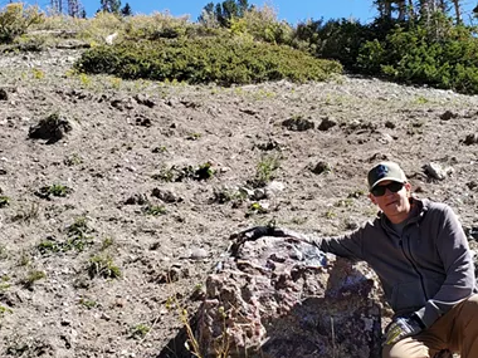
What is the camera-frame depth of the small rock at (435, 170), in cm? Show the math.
Opposite edges: (422, 166), (449, 175)
Real size parallel to the image plane ≈ 33.8 cm
Size in pixels = √((449 - 422)² + (175 - 166)²) = 28 px
Focal length ≈ 620 px
Depth = focal length · real size / size in pixels = 620 · 33.8 / 28 = 748.4 cm
